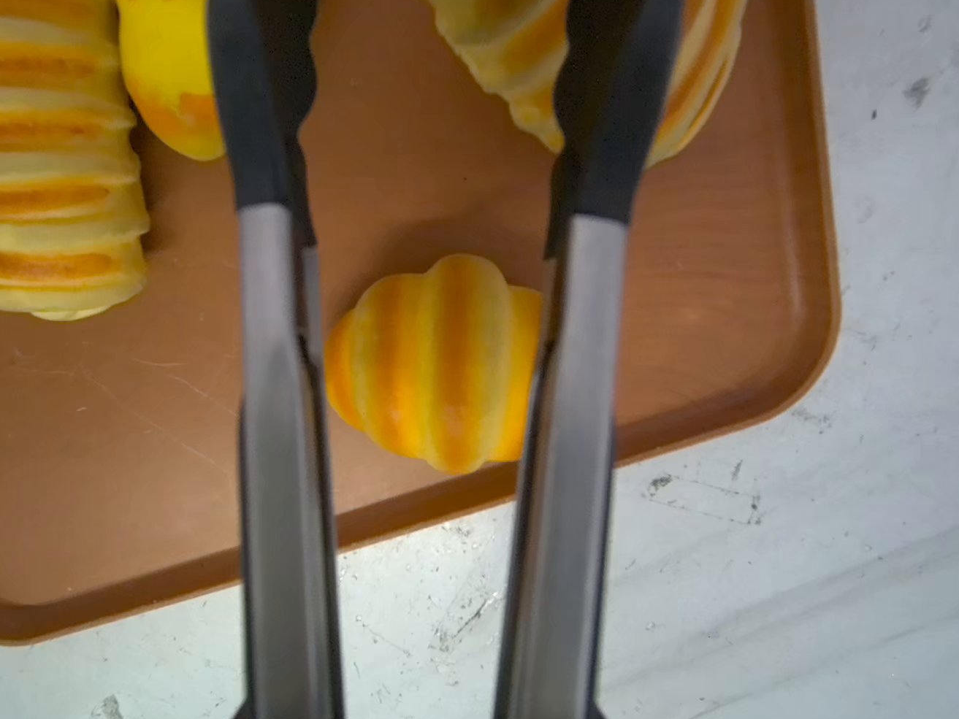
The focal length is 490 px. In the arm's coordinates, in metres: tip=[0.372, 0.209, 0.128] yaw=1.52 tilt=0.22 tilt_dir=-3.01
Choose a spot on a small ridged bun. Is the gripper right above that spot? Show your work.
Small ridged bun: at (432, 364)
Going straight down, the gripper lands at: (417, 430)
Offset right in the image: about 0.005 m
Offset up in the image: about 0.038 m
Image right, in the arm's axes = (cos(yaw), sin(yaw)) = (cos(1.52), sin(1.52)) = (0.051, 0.999)
Image up, in the arm's axes = (-sin(yaw), cos(yaw)) = (-0.999, 0.051)
Move = offset right * image right + offset up * image up = 0.005 * (0.051, 0.999) + 0.038 * (-0.999, 0.051) = (-0.038, 0.007) m
Target = tip + move = (0.372, 0.209) + (-0.038, 0.007) = (0.334, 0.216) m
Length of the move = sqrt((-0.038)^2 + 0.007^2) = 0.039 m
Lined up (within 0.02 m)? 0.039 >= 0.02, so no
